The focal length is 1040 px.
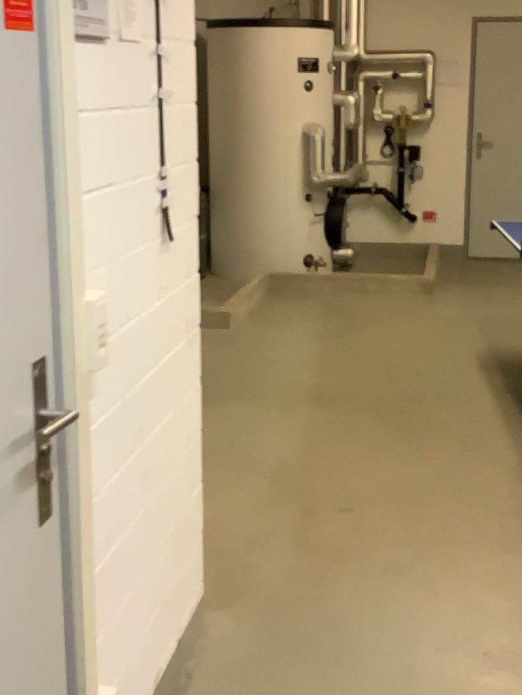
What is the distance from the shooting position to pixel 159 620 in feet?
7.92

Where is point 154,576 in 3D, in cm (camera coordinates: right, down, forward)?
(-24, 51, 240)

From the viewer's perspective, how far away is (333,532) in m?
3.62

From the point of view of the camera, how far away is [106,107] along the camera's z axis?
202cm

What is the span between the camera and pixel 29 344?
5.53 feet

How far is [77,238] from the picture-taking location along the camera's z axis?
1852 mm

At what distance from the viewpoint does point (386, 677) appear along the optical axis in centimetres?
277

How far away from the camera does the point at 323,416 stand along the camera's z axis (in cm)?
475

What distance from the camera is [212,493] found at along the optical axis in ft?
12.9

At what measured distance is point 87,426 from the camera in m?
2.02
